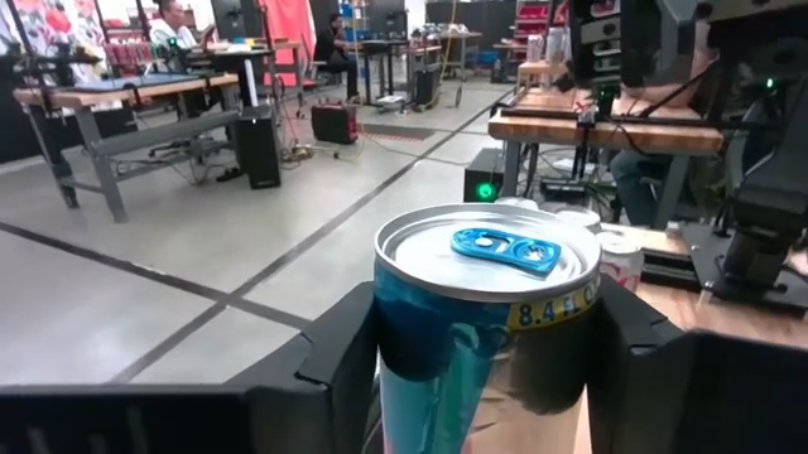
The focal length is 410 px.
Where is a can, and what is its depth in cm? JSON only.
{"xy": [486, 275], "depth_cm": 7.8}
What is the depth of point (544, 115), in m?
1.673
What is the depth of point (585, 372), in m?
0.075
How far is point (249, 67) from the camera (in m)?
3.816
